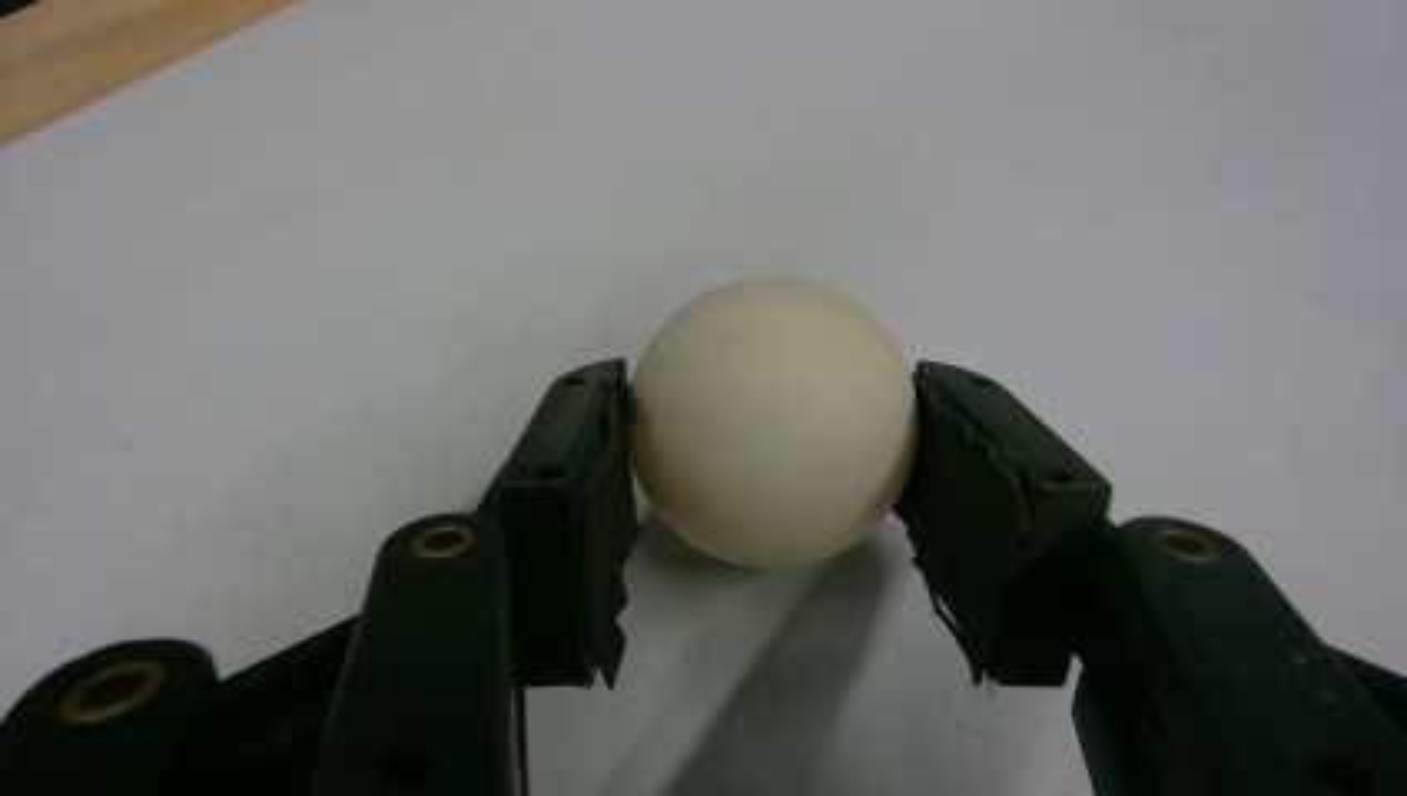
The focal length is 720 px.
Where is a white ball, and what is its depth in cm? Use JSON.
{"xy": [774, 432], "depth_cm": 7.5}
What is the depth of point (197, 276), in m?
0.140
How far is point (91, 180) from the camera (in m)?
0.153
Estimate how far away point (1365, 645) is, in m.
0.106
